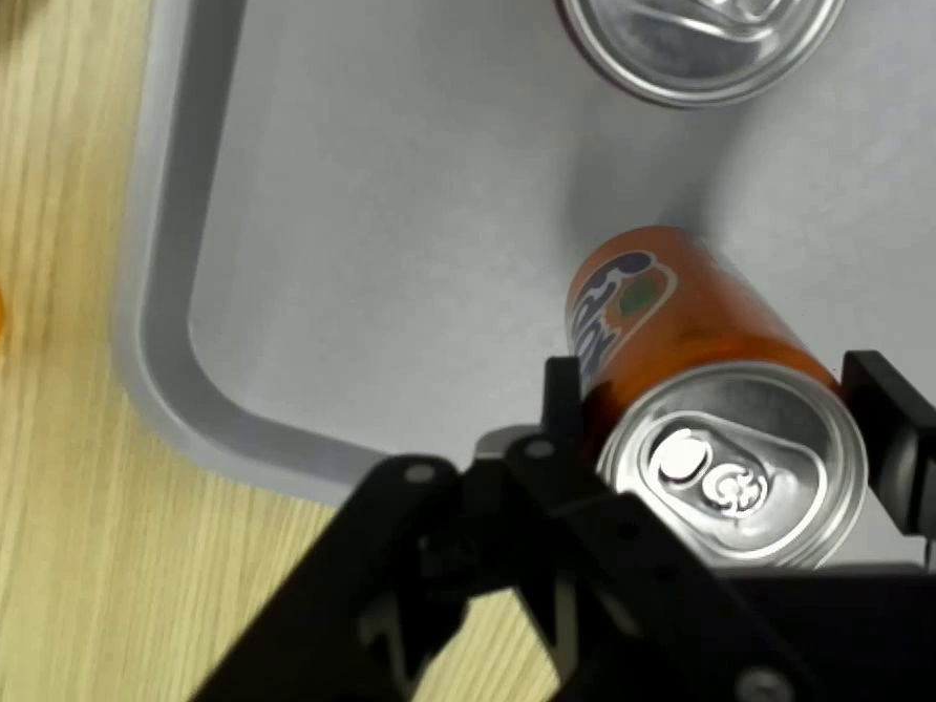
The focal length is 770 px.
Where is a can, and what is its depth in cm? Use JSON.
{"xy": [699, 21], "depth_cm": 14.3}
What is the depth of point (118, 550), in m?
0.321
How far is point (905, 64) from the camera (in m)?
0.246
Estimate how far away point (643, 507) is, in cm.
9.7
